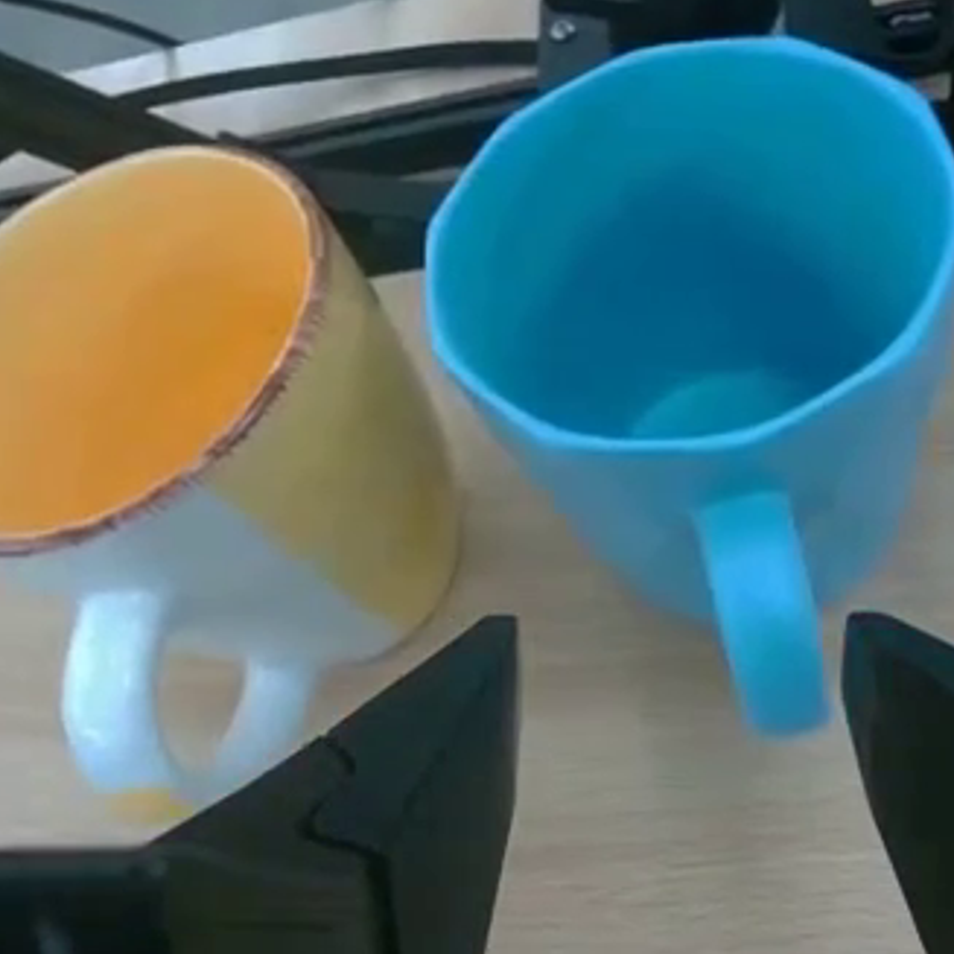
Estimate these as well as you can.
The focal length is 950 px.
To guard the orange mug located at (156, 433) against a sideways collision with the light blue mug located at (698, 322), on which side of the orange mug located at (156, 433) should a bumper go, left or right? right
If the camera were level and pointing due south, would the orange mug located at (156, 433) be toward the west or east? east
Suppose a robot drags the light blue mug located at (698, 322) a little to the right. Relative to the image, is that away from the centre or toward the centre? away from the centre
